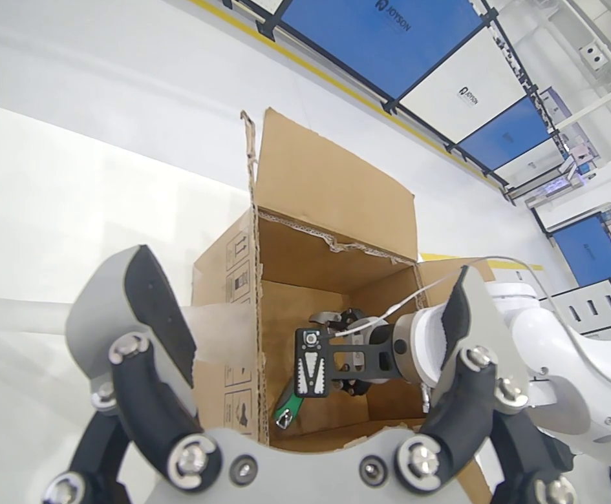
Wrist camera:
How far would I have to move to get from the wrench located at (289,408) to the spot at (489,108) in a straight line in millimetres? Answer in JSON.
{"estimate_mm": 4015}

Do you think the spot at (299,271) or the spot at (489,108) is closer to the camera? Answer in JSON.
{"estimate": "spot at (299,271)"}

Between the spot at (523,202) and the spot at (170,235), which is at greater depth? Answer in JSON.
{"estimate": "spot at (523,202)"}

